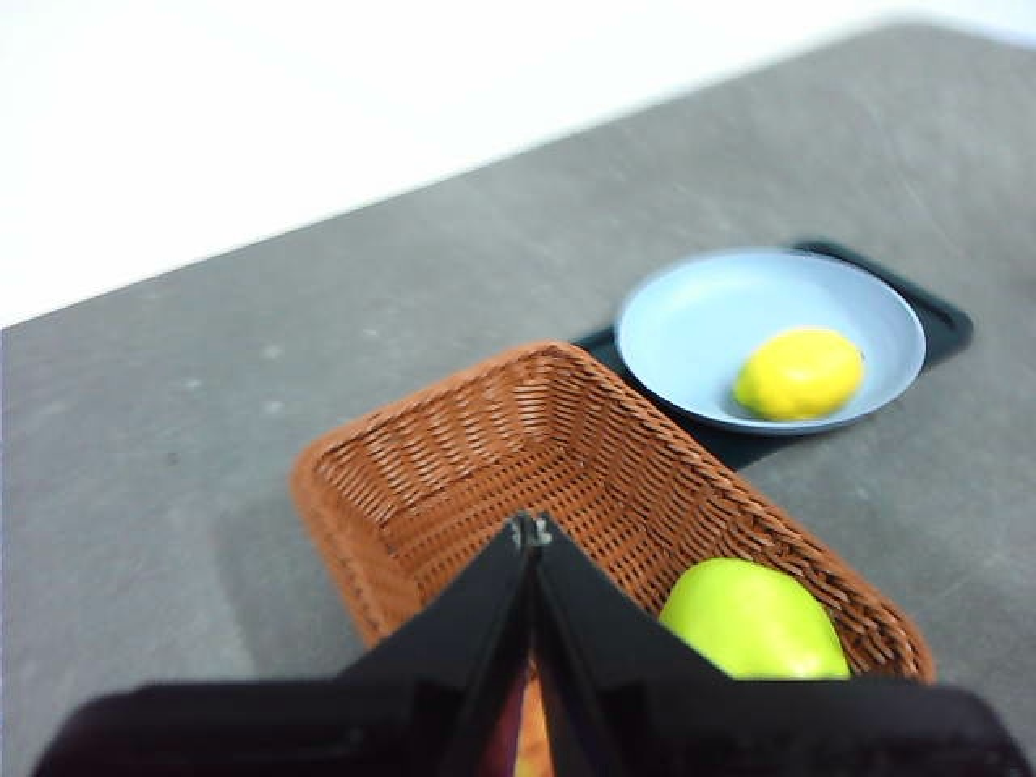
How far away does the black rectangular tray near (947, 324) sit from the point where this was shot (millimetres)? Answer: approximately 539 mm
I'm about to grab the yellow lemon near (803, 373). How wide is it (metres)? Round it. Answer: approximately 0.07 m
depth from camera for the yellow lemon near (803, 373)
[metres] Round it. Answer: approximately 0.44 m
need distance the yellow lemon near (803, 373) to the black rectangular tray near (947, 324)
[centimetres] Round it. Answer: approximately 17 cm
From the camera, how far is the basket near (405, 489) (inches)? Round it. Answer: approximately 18 in
